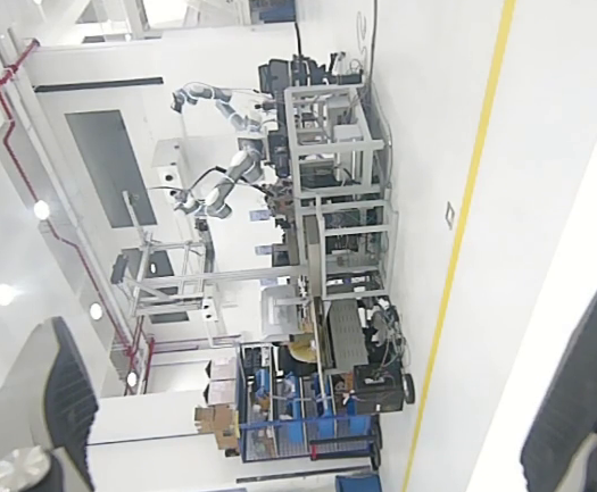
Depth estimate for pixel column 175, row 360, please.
726.3 centimetres
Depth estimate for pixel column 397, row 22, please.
363.1 centimetres
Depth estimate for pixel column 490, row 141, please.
223.9 centimetres
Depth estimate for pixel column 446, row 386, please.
307.8 centimetres
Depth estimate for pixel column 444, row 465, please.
320.6 centimetres
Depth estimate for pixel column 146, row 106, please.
681.1 centimetres
